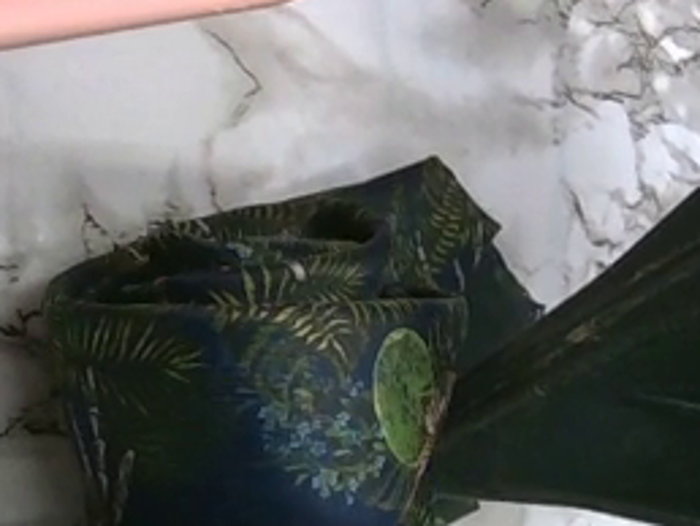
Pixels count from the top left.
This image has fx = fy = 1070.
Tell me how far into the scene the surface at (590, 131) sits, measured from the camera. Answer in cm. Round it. About 30 centimetres.
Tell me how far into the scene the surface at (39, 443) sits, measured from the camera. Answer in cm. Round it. About 17 centimetres.
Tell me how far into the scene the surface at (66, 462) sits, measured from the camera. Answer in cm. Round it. About 17 centimetres.
